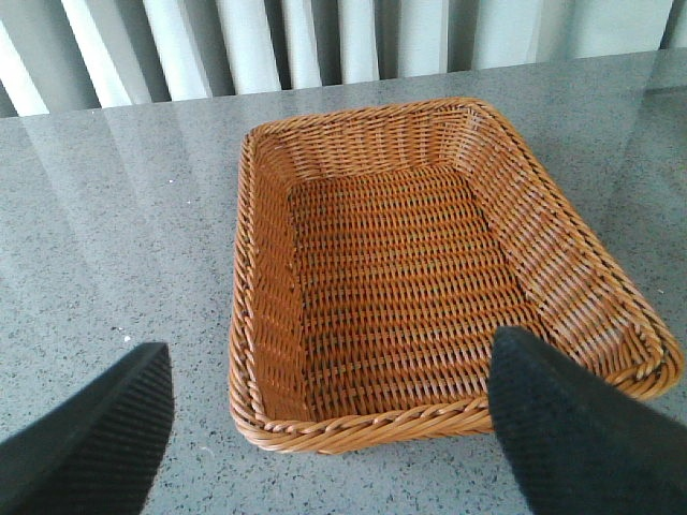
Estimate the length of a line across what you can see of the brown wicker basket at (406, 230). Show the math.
True size ≈ 24.0 cm
Opposite edges: (234, 296), (601, 245)
Apparent size = √((601 - 234)² + (296 - 245)²) = 371 px
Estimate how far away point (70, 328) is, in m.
0.408
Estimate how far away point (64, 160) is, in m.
0.603
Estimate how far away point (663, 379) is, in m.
0.271
